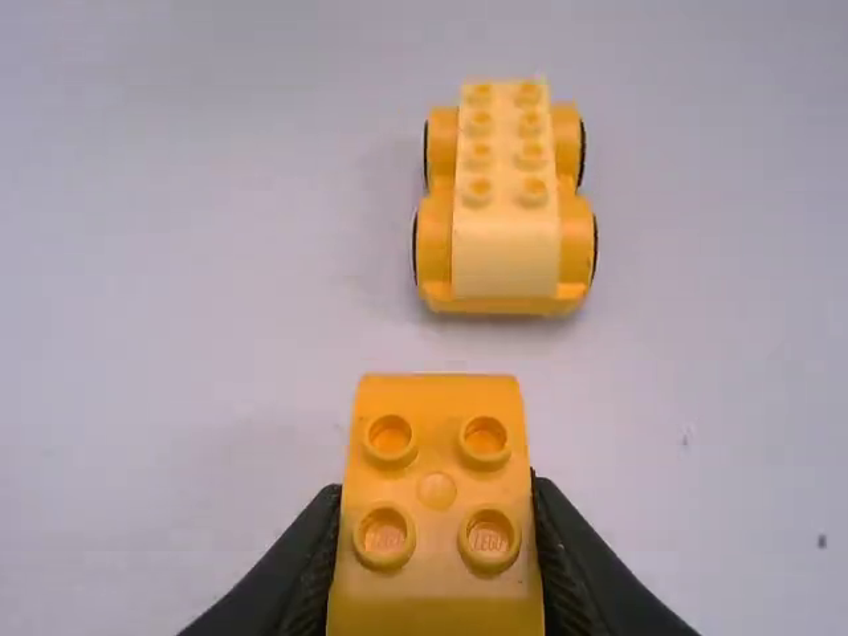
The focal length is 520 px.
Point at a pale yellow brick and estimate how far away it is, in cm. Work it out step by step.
Location: (505, 265)
Edge pixels: (456, 189), (557, 189)
Size in the image = 557 - 456 = 101 px
True size ≈ 3.0 cm
Depth = focal length × true size / size in the image = 520 × 3.0 / 101 = 15.4 cm
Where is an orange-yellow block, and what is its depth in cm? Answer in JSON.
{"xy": [437, 437], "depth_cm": 9.1}
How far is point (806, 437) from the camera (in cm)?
15.1
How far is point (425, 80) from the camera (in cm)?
25.2
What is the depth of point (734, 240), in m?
0.19
